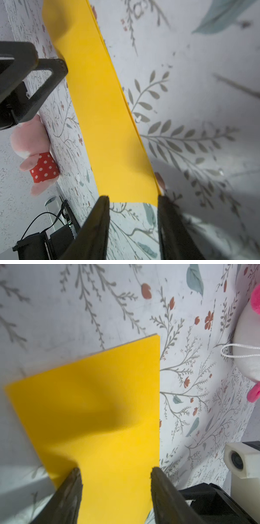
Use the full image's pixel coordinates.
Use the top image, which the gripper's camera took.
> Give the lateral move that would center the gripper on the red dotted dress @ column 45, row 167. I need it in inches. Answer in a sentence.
For the fingers to line up with the red dotted dress @ column 45, row 167, the hand should shift 9.1 in left.
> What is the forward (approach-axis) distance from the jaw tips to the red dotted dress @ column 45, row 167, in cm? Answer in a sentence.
In the gripper's forward direction, the gap from the tips to the red dotted dress @ column 45, row 167 measures 27.1 cm.
